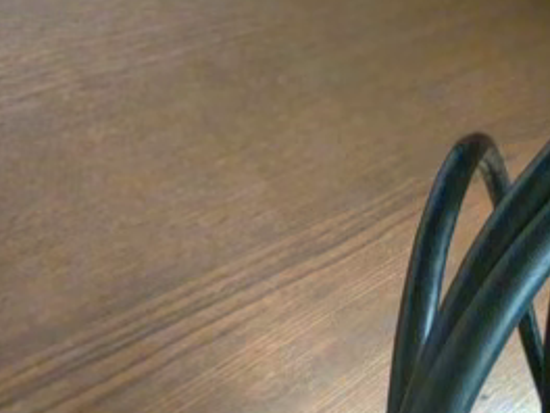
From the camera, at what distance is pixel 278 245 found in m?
0.432

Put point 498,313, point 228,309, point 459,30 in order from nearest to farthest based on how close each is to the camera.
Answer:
point 498,313 < point 228,309 < point 459,30

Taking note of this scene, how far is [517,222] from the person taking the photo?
7.9 centimetres

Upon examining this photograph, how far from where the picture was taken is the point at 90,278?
0.386 meters

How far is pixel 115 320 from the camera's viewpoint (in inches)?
14.88

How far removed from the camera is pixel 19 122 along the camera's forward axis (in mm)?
423

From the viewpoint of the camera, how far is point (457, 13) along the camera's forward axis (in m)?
0.622

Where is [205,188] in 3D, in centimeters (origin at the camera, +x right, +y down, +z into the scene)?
(-4.1, -1.0, 43.8)

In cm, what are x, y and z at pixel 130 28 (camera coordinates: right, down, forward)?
(-9.2, -11.7, 48.5)

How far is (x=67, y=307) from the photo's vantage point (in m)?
0.374

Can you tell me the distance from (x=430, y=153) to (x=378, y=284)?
0.131 metres

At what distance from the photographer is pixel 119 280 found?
390 millimetres

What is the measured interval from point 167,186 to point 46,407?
0.474 ft

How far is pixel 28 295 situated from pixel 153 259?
0.065 metres

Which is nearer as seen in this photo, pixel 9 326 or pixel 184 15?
pixel 9 326

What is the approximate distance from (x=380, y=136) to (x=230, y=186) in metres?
0.131

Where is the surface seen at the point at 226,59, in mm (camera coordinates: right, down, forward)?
(-31, -102, 498)

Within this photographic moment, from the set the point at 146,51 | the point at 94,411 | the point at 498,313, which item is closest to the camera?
the point at 498,313

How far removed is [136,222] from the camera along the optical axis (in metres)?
0.412

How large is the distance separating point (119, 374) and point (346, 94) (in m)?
0.267

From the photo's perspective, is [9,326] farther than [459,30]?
No

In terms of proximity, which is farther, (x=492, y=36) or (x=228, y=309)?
(x=492, y=36)

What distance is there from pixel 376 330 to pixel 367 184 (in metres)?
0.111
